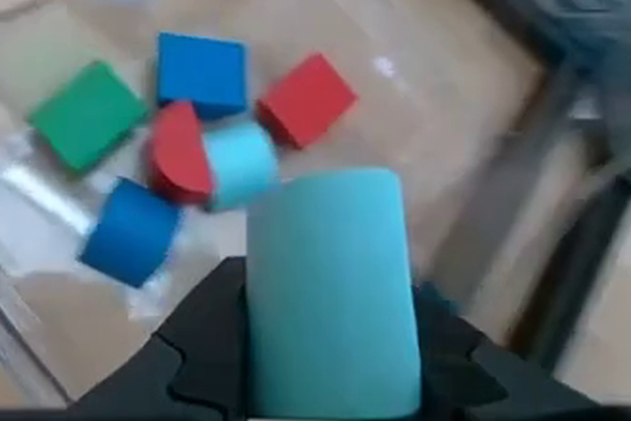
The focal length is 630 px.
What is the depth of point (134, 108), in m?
0.249
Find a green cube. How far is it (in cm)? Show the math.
Position in the image: (92, 111)
Edges: (52, 147), (125, 85)
Size in the image = √((125 − 52)² + (147 − 85)²) = 96 px
Physical size ≈ 3.8 cm
Depth = focal length × physical size / size in the image = 630 × 3.8 / 96 = 24.9 cm
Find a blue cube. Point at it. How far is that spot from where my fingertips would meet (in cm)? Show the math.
Where the fingertips would meet: pixel (301, 280), depth ≈ 10.9 cm
Blue cube: pixel (203, 77), depth ≈ 26.1 cm
Ahead = object depth − fingertip depth = 26.1 − 10.9 = 15.2 cm
Right of the fingertips ≈ -2.6 cm
Down from the fingertips ≈ -5.9 cm
Distance = √(ahead² + right² + down²) = √(15.2² + (-2.6)² + (-5.9)²) = 16.5 cm
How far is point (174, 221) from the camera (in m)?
0.248
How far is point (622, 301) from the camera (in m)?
0.330
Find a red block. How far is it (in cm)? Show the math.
Position in the image: (308, 96)
Edges: (270, 131), (340, 74)
Size in the image = √((340 − 270)² + (131 − 74)²) = 90 px
Physical size ≈ 4.2 cm
Depth = focal length × physical size / size in the image = 630 × 4.2 / 90 = 29.4 cm
